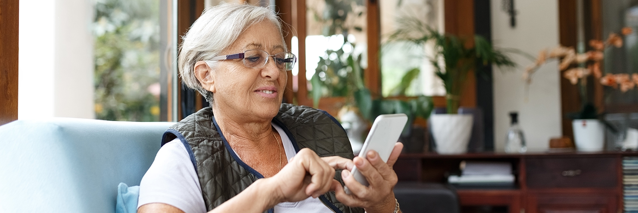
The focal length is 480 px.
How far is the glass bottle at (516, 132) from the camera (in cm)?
261.3
